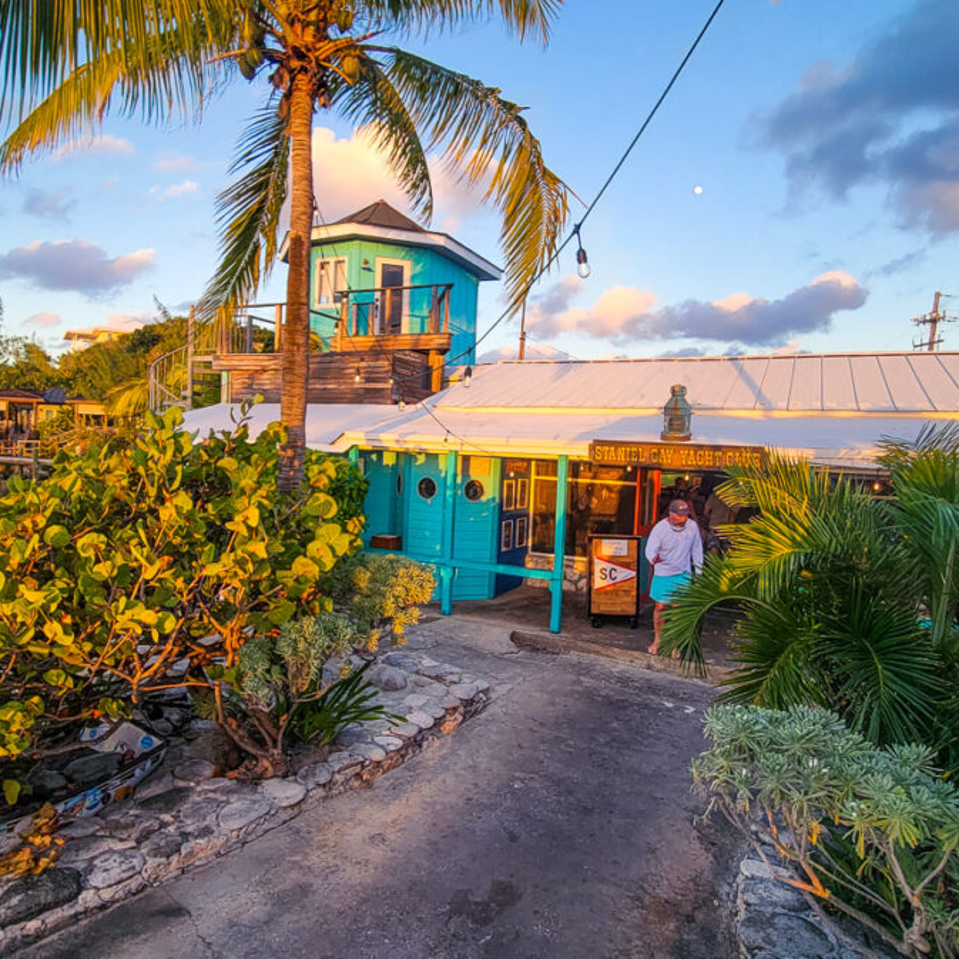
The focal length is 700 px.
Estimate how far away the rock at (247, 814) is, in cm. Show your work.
Endpoints: (218, 825), (268, 801)
Actual span ≈ 32.8 cm
Apparent span = √((268 - 218)² + (825 - 801)²) = 55 px
Distance from the camera = focal length × actual span / apparent span = 700 × 32.8 / 55 = 417.5 cm
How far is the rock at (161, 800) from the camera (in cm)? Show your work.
Endpoints: (139, 808), (191, 788)
Actual span ≈ 33.8 cm
Apparent span = √((191 - 139)² + (808 - 788)²) = 56 px
Distance from the camera = focal length × actual span / apparent span = 700 × 33.8 / 56 = 422.5 cm
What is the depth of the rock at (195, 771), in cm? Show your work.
Endpoints: (173, 778), (214, 765)
Actual span ≈ 28.6 cm
Apparent span = √((214 - 173)² + (778 - 765)²) = 43 px
Distance from the camera = focal length × actual span / apparent span = 700 × 28.6 / 43 = 465.6 cm
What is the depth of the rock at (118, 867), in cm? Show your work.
Endpoints: (86, 878), (143, 858)
Actual span ≈ 31.0 cm
Apparent span = √((143 - 86)² + (878 - 858)²) = 60 px
Distance from the camera = focal length × actual span / apparent span = 700 × 31.0 / 60 = 361.7 cm
